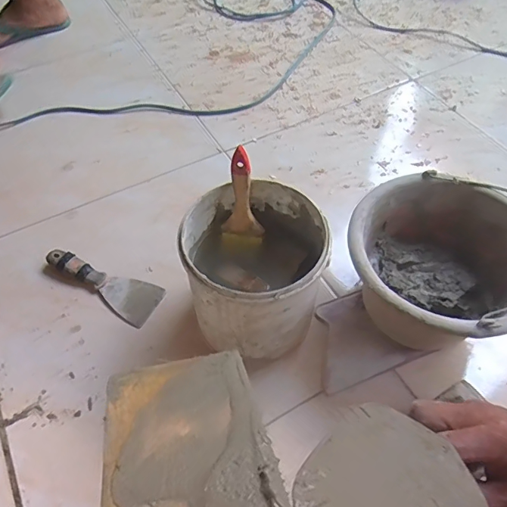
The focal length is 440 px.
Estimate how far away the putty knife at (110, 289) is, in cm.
69.8
